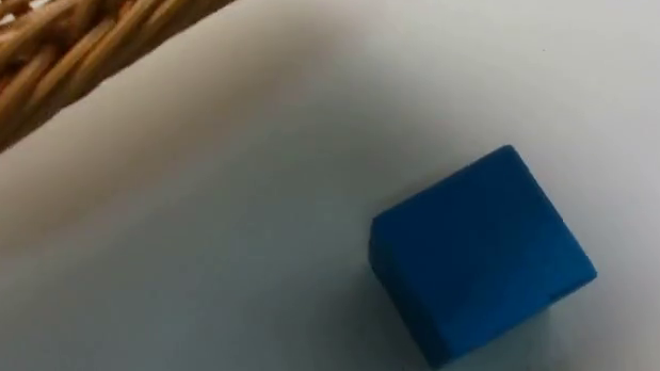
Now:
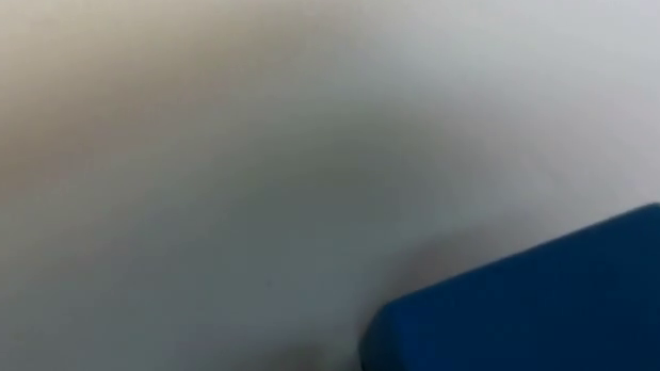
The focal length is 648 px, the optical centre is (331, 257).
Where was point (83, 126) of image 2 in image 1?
[181, 155]
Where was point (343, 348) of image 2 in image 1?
[359, 264]
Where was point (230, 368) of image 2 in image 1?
[294, 285]
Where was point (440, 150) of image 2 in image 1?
[403, 136]
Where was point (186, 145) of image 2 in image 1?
[245, 157]
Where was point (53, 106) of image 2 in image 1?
[161, 145]
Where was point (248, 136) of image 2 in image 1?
[282, 146]
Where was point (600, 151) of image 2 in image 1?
[504, 121]
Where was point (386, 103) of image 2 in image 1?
[365, 111]
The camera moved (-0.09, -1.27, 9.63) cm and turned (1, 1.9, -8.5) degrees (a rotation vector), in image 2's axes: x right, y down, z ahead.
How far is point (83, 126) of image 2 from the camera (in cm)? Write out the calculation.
Same point in image 1: (181, 155)
Lens distortion: small
With the camera's turn undone = (181, 155) rotated by (-1, -1.9, 8.5) degrees = (175, 143)
Shift in x = 175 - 83 = 92 px
Pixels from centre = 175 - 331 = -156 px
Depth = (focal length × move right - pixels from centre × move ahead) / shift = (648 × (-0.09) - (-156) × 9.63) / 92 = (-58.32 - (-1502.28)) / 92 = 1443.96 / 92 = 15.7 cm
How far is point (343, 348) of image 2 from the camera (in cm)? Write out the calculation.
Same point in image 1: (359, 264)
Lens distortion: small
With the camera's turn undone = (359, 264) rotated by (-1, -1.9, 8.5) degrees = (335, 278)
Shift in y = 278 - 348 = -70 px
Pixels from centre = 278 - 257 = 21 px
Depth = (focal length × move down - pixels from centre × move ahead) / shift = (648 × (-1.27) - 21 × 9.63) / (-70) = (-822.96 - 202.23) / (-70) = -1025.19 / (-70) = 14.6 cm
